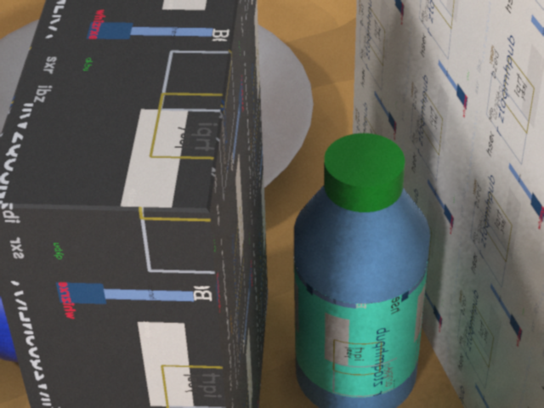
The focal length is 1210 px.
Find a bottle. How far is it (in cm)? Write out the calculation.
Position in the image: (359, 279)
Endpoints: (294, 270), (426, 270)
Span in the image = 426 - 294 = 132 px
Physical span: about 5.2 cm
Distance = focal length * physical span / span in the image = 1210 * 5.2 / 132 = 47.7 cm
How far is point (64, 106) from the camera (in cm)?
33.8
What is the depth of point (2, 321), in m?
0.500
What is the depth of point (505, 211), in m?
0.425
